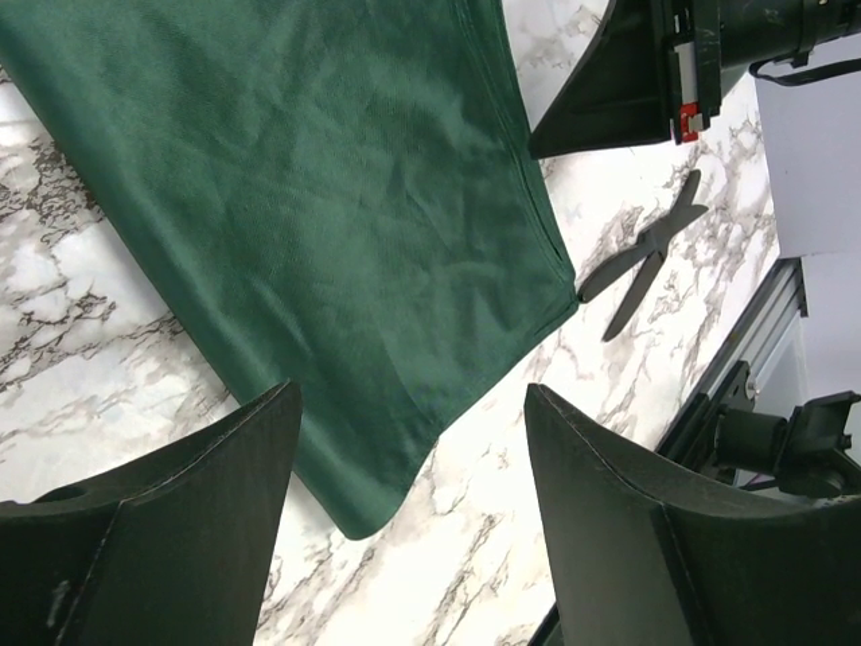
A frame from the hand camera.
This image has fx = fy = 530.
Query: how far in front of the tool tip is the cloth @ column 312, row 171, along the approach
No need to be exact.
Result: 14 cm
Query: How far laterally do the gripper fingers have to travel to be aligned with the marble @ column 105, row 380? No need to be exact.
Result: Left by 12 cm
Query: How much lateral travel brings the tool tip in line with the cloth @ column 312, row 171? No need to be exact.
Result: Left by 5 cm
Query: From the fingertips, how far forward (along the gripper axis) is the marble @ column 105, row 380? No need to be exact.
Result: 3 cm
